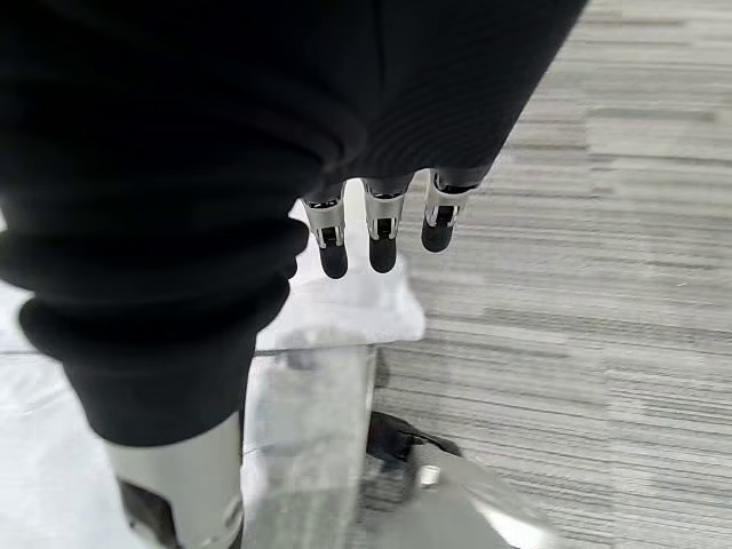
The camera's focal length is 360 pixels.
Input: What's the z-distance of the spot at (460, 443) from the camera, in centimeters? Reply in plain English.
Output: The spot at (460, 443) appears at a camera distance of 58.7 cm.
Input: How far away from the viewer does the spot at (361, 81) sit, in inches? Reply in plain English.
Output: The spot at (361, 81) is at a depth of 2.2 in.
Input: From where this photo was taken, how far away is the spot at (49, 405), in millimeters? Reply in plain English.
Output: The distance between the lens and the spot at (49, 405) is 205 mm.
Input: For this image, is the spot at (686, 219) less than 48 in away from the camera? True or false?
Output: True
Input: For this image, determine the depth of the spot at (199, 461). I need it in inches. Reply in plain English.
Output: From where the picture was taken, the spot at (199, 461) is about 2.5 in away.
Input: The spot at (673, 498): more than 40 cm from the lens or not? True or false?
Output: True
